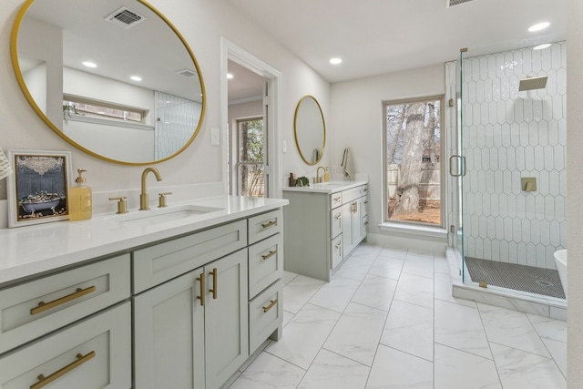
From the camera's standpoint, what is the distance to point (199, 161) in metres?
1.79

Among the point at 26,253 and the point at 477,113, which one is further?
the point at 477,113

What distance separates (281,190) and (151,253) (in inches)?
73.5

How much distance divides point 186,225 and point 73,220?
547mm

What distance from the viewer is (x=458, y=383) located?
4.23 ft

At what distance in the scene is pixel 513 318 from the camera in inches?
72.5

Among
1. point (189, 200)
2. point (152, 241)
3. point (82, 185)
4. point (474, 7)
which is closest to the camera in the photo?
point (152, 241)

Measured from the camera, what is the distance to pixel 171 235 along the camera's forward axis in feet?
2.95

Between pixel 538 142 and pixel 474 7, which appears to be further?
pixel 538 142

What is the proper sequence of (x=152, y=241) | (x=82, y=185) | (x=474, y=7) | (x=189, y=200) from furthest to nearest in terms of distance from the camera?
(x=474, y=7), (x=189, y=200), (x=82, y=185), (x=152, y=241)

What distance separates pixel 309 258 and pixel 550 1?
2891 millimetres

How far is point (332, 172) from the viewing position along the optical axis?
3.89 meters

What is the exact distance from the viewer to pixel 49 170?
1076 millimetres

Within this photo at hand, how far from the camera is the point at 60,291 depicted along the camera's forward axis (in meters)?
0.66

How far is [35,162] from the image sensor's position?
3.39 feet

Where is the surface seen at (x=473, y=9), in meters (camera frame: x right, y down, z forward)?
(1.50, -1.53, 2.16)

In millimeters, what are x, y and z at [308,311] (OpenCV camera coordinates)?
(128, 883, 1978)

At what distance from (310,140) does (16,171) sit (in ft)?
8.88

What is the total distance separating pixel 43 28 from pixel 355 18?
2.16 meters

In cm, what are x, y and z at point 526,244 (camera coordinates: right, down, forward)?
(241, 52, 269)

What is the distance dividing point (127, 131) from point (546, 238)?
370 cm

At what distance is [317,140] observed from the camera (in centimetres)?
349

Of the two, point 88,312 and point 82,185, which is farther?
point 82,185
